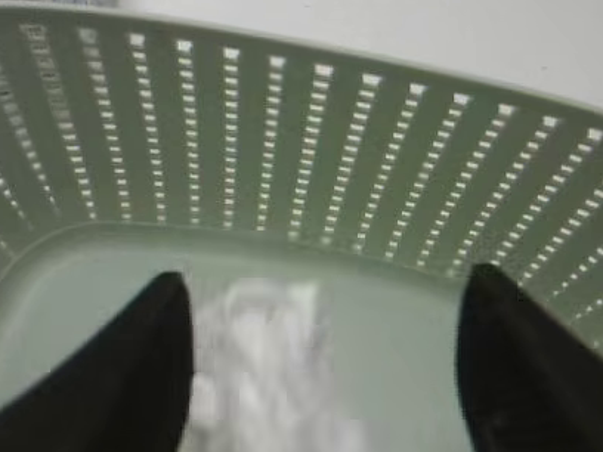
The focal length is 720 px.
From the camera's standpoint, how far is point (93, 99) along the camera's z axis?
21.9 centimetres

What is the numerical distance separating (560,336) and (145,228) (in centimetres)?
19.2

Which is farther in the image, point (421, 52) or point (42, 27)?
point (421, 52)

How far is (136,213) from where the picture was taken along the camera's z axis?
0.858 feet

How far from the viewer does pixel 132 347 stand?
3.74 inches

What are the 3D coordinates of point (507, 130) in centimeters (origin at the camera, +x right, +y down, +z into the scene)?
(5.9, -2.7, 20.4)

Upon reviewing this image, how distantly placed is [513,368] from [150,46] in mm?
143

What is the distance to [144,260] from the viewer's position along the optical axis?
0.854ft

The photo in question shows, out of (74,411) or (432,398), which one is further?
(432,398)

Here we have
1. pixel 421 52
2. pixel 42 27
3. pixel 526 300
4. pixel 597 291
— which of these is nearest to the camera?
pixel 526 300

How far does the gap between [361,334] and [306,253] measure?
3.6cm

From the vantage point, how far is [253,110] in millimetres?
215

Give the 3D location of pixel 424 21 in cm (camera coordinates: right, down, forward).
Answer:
(6.2, -10.4, 36.0)

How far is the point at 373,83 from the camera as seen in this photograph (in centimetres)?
20.0

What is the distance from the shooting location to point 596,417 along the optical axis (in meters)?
0.077

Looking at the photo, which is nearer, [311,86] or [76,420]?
[76,420]

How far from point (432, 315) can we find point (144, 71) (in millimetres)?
126

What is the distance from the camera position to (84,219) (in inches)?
10.27

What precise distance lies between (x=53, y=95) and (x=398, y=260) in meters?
0.128

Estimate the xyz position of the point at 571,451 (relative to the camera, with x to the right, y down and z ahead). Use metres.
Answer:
(0.028, 0.023, 0.075)

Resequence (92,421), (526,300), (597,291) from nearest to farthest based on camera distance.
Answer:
(92,421) → (526,300) → (597,291)

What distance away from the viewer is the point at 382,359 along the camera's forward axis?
24.2cm
